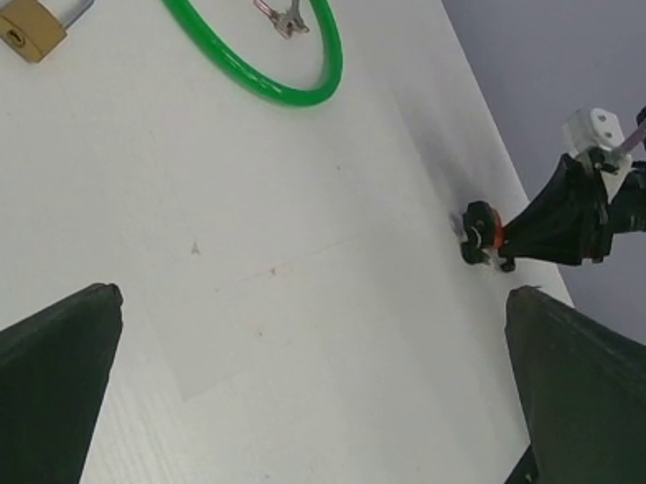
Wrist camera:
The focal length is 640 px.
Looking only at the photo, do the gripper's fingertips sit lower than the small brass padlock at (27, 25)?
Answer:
yes
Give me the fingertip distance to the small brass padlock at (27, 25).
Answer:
263 millimeters
